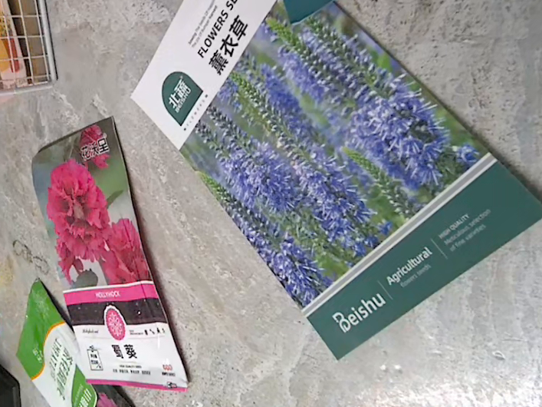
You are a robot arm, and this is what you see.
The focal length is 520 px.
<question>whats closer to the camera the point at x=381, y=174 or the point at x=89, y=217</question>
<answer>The point at x=381, y=174</answer>
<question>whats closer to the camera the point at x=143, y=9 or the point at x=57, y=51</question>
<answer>The point at x=143, y=9</answer>
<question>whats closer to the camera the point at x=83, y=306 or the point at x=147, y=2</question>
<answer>The point at x=147, y=2</answer>
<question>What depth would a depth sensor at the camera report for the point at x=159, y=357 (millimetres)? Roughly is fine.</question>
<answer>346mm</answer>
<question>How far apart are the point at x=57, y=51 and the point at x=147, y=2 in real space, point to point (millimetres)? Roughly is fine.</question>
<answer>92mm</answer>
